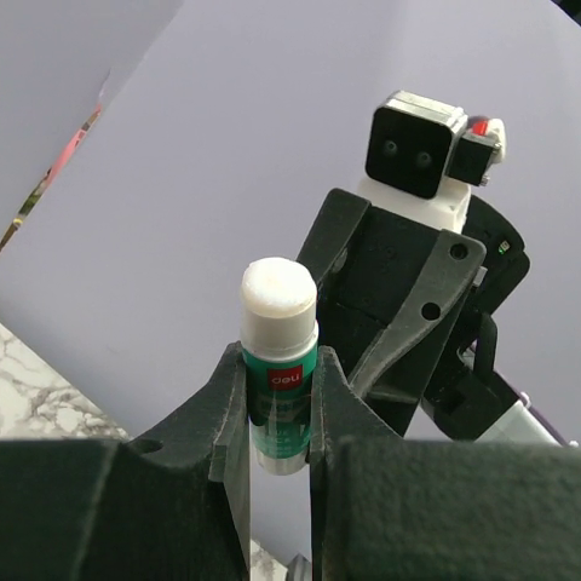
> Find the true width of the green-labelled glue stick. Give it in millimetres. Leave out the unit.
18
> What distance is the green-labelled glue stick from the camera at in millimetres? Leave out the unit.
109
